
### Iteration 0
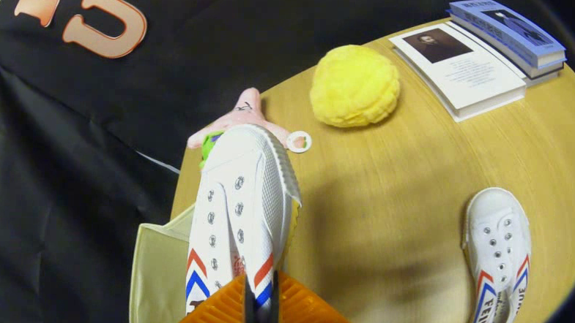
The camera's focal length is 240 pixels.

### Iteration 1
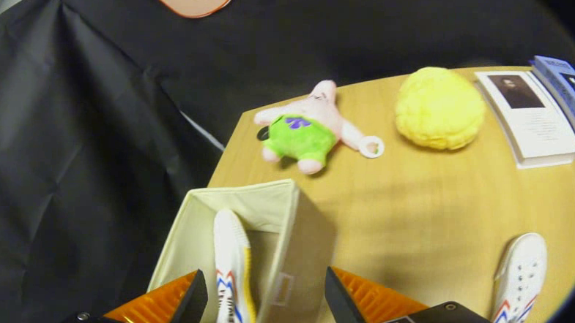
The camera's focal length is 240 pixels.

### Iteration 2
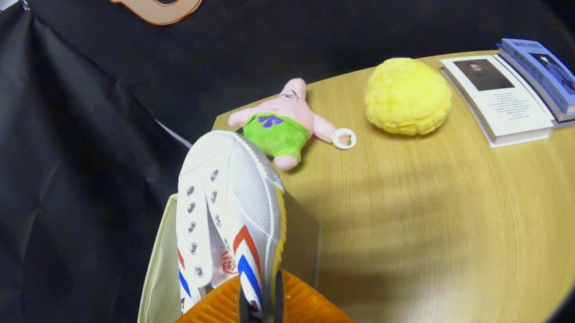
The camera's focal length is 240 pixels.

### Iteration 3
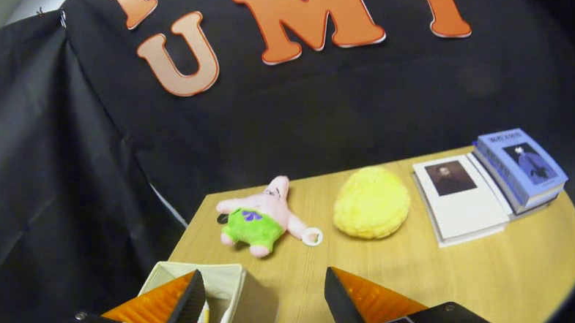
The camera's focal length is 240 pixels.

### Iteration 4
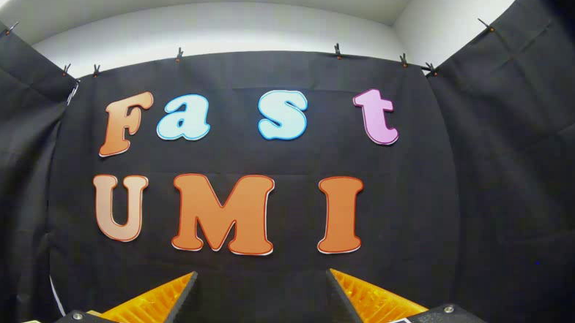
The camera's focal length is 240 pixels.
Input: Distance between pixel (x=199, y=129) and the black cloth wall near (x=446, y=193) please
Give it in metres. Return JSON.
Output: {"estimate_m": 0.942}
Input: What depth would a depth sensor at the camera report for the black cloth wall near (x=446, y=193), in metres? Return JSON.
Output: {"estimate_m": 0.737}
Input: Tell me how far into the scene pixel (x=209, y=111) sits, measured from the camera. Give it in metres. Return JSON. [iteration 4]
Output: {"estimate_m": 0.836}
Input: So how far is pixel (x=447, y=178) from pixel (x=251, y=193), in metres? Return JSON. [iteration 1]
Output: {"estimate_m": 0.313}
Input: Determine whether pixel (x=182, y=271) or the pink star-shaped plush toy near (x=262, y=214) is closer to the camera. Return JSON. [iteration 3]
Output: {"estimate": "pixel (x=182, y=271)"}
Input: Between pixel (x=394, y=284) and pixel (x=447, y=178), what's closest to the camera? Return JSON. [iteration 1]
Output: {"estimate": "pixel (x=394, y=284)"}
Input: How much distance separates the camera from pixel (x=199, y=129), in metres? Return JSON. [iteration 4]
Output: {"estimate_m": 0.818}
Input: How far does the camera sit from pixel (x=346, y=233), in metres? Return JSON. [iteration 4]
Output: {"estimate_m": 0.721}
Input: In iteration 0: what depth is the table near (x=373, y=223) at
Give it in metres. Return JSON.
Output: {"estimate_m": 0.312}
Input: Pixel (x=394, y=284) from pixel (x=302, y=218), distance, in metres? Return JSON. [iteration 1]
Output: {"estimate_m": 0.181}
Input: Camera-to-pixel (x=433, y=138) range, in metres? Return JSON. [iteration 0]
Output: {"estimate_m": 0.322}
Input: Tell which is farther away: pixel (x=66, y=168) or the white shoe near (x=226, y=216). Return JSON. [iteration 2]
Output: {"estimate": "pixel (x=66, y=168)"}
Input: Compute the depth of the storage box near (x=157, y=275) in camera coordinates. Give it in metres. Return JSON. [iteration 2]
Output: {"estimate_m": 0.250}
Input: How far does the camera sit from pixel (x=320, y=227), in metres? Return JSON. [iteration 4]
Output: {"estimate_m": 0.731}
